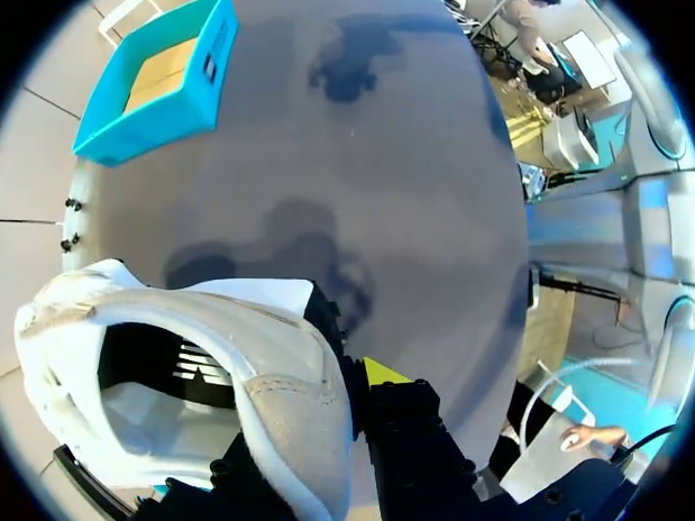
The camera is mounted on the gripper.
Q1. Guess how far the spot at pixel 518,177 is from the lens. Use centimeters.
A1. 42.4 cm

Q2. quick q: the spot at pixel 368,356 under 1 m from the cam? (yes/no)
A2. yes

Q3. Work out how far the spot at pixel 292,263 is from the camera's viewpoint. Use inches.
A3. 14.5 in

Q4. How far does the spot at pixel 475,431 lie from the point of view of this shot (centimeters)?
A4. 44.4 cm

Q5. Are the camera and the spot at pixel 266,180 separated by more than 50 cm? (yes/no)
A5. no

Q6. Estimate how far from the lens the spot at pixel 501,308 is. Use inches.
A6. 16.8 in

